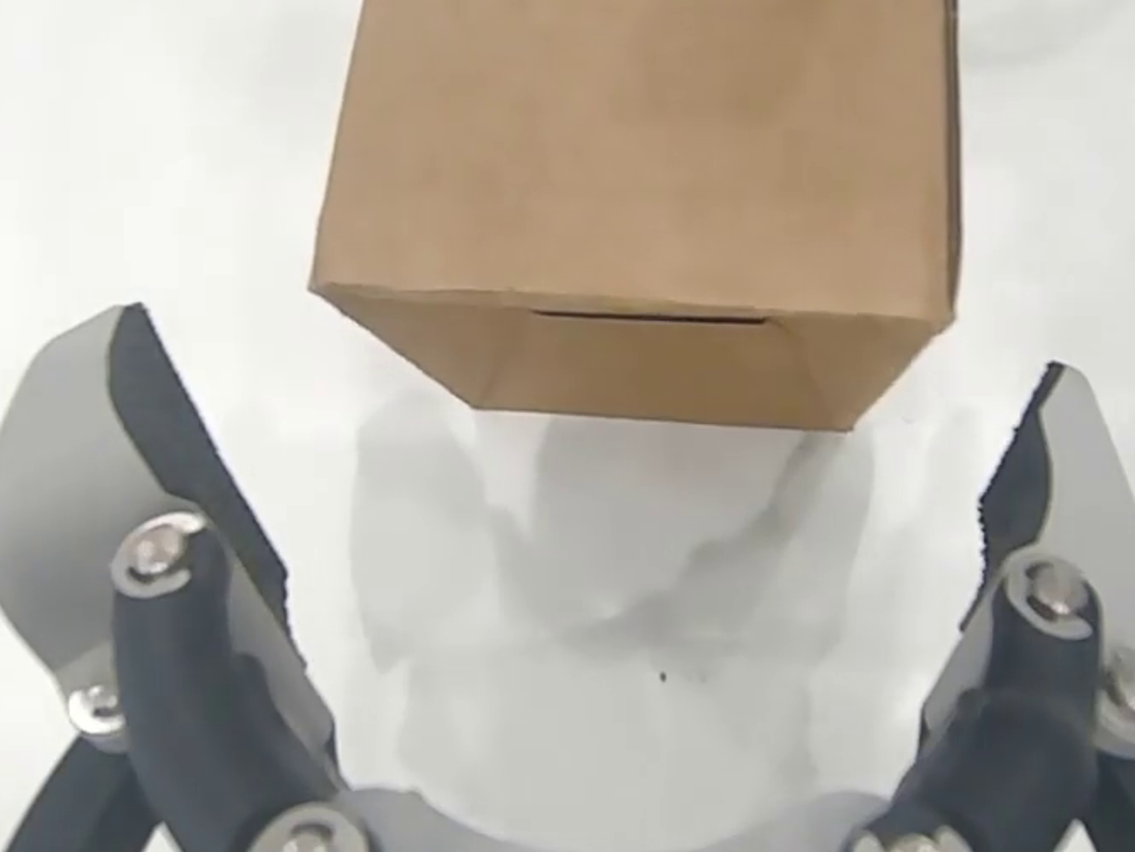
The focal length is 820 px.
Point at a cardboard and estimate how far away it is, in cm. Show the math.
Location: (647, 131)
Edges: (349, 77), (956, 64)
Size in the image = √((956 − 349)² + (77 − 64)²) = 607 px
Actual size ≈ 8.1 cm
Distance from the camera = focal length × actual size ÷ size in the image = 820 × 8.1 ÷ 607 = 10.9 cm
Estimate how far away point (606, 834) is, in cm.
14.7
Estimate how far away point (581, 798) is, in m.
0.150
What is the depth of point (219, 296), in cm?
19.2
